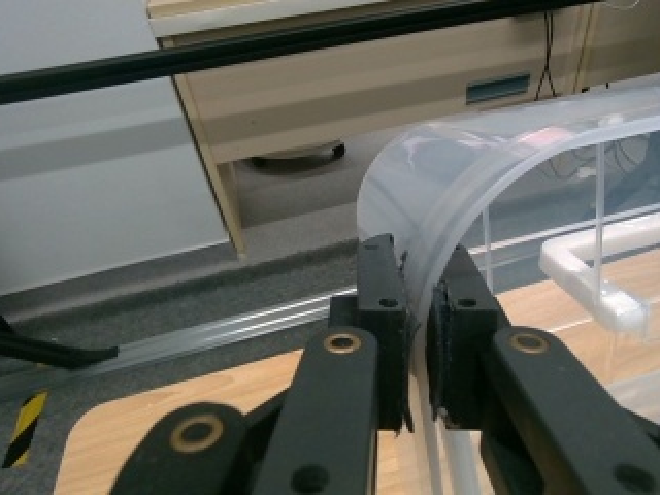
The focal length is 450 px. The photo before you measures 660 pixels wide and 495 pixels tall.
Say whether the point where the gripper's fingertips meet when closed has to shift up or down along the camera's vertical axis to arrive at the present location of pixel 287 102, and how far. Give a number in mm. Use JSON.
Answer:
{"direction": "up", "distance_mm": 408}

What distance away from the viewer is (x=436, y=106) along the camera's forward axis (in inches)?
52.96

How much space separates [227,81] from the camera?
3.872 feet

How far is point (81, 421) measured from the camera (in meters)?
0.377

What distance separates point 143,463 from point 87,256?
1.484 metres

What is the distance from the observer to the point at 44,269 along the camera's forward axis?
1.364 meters

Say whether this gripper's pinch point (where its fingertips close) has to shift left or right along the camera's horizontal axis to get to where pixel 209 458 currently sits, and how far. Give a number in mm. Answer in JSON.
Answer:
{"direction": "left", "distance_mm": 32}

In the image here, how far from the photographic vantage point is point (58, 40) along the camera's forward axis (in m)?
1.029

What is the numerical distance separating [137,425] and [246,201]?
141.7 centimetres

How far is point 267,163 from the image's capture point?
76.05 inches

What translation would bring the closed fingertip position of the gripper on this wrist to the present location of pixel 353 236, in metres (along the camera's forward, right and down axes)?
(1.383, 0.064, -0.045)

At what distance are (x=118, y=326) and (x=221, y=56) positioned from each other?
2.832 ft

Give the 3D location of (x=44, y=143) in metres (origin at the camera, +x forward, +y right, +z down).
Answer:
(1.147, -0.700, -0.257)

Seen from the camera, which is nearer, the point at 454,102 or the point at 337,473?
the point at 337,473

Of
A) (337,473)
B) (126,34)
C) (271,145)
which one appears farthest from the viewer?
(271,145)

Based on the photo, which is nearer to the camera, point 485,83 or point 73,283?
point 485,83

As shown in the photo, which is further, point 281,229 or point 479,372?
point 281,229

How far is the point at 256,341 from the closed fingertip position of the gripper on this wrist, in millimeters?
1144

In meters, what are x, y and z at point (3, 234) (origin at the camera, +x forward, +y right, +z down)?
(1.269, -0.882, -0.037)

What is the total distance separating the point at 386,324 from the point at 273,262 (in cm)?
137.7

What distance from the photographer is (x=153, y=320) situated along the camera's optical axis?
1.322 meters

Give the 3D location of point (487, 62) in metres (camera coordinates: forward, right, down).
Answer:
(1.301, 0.472, -0.552)

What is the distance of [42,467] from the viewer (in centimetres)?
100.2

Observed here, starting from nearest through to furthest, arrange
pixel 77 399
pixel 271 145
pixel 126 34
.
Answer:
pixel 126 34, pixel 77 399, pixel 271 145

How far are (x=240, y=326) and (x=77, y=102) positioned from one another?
68.4 cm

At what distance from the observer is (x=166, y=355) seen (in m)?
1.201

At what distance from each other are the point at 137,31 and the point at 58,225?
584 mm
